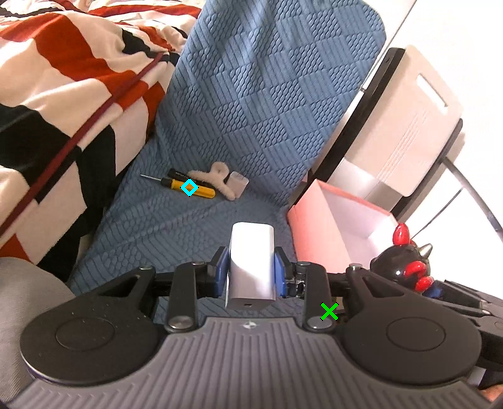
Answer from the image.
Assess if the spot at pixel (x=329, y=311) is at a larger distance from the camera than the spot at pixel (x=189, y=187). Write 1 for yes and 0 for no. 0
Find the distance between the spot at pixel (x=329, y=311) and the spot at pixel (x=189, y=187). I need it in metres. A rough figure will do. Just about 0.45 metres.
